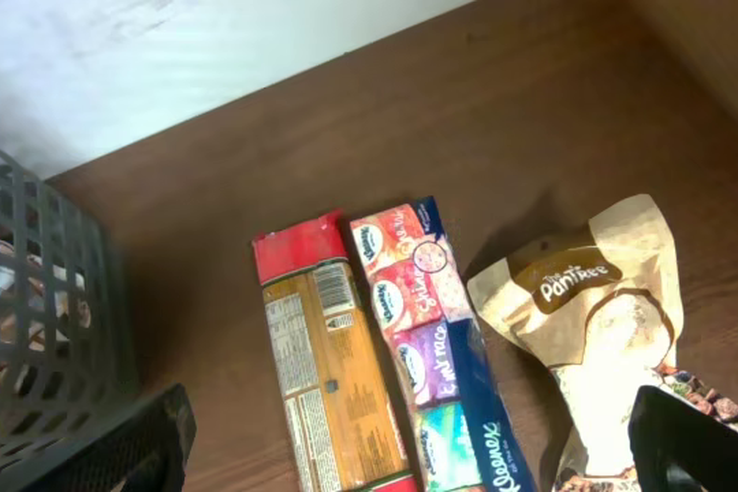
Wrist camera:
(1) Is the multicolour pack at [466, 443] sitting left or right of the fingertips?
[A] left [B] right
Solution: B
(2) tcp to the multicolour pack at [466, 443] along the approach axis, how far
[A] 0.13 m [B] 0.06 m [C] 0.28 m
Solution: A
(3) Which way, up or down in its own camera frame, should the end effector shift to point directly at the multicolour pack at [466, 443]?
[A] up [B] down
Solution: B
